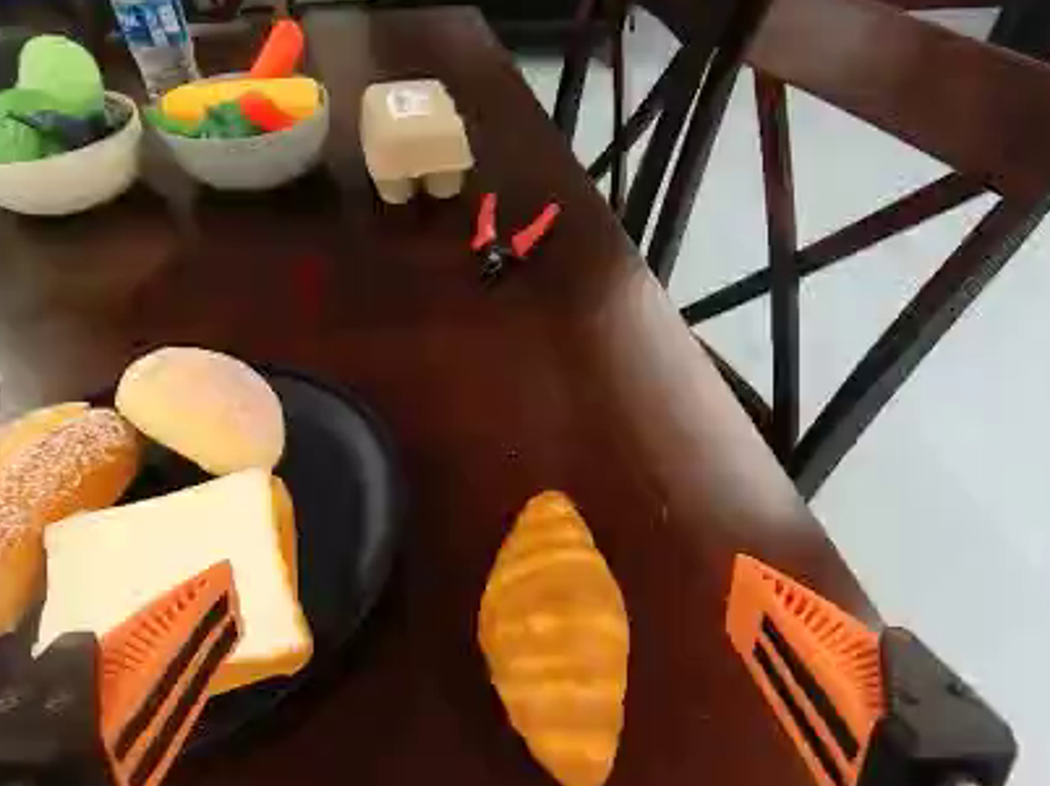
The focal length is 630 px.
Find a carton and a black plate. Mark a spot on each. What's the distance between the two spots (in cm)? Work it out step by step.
Carton: at (411, 137), depth ≈ 56.2 cm
Black plate: at (369, 497), depth ≈ 36.3 cm
Offset across the image ≈ 31.0 cm
Depth offset = 56.2 − 36.3 = 19.9 cm
Total distance = √(offset across the image² + depth offset²) = √(31.0² + 19.9²) = 36.8 cm
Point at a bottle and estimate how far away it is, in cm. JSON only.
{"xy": [147, 11], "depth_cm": 61.4}
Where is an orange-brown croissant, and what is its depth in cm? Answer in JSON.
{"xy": [555, 641], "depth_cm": 26.9}
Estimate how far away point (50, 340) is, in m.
0.472
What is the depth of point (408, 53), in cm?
89.6
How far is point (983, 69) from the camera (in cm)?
45.7
